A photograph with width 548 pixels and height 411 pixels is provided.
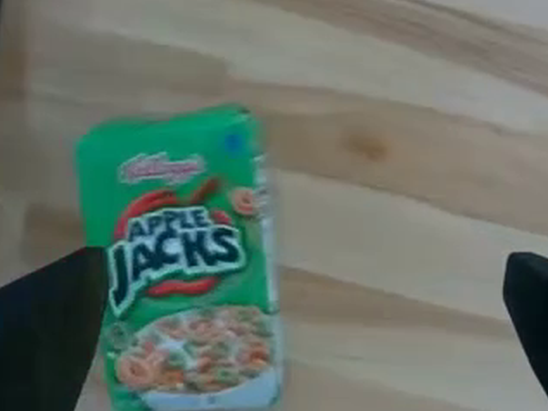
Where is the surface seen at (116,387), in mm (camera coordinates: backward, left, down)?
(-244, 68, 79)

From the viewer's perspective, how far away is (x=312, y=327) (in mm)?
277

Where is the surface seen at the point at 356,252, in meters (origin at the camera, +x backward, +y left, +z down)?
(-0.267, -0.039, 0.022)

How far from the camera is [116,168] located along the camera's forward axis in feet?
0.74

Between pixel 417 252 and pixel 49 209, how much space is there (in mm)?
181

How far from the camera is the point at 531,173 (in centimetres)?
25.2

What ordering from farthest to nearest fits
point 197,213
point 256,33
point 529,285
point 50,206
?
1. point 50,206
2. point 256,33
3. point 197,213
4. point 529,285

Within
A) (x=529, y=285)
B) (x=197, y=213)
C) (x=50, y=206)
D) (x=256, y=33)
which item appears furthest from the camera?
(x=50, y=206)

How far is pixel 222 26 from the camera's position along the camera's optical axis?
0.25 m

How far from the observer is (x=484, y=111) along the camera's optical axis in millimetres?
248

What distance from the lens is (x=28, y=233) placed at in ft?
0.92

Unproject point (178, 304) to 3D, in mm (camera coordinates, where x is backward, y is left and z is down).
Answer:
(-235, 40, 41)

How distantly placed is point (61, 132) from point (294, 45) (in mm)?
120

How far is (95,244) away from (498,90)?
0.609 ft

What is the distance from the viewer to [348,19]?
0.24m

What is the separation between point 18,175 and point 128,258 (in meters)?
0.09

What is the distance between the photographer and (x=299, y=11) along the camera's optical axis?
0.25 meters

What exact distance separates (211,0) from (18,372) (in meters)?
0.21

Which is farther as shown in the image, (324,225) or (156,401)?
(324,225)

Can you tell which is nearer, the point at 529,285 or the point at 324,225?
the point at 529,285

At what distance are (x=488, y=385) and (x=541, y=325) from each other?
197mm

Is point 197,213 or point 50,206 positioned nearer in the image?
point 197,213

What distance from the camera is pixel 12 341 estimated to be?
0.07 meters
